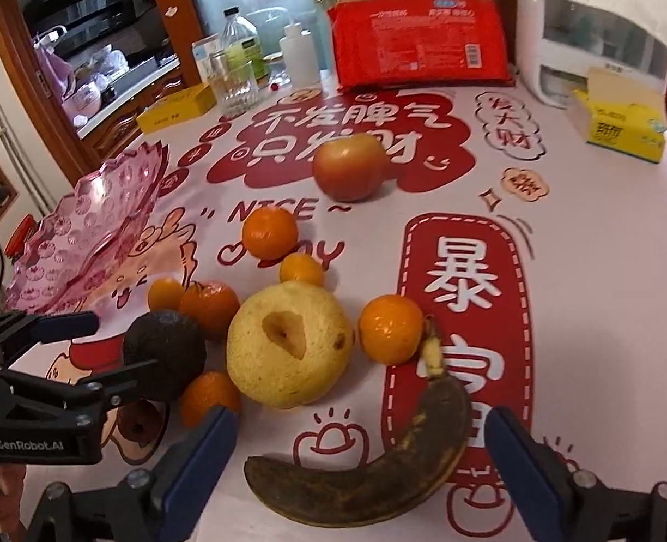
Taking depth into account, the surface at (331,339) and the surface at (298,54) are 0.57 meters apart.
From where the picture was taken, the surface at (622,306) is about 0.19 meters away.
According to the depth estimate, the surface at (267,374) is 0.15 meters from the camera.
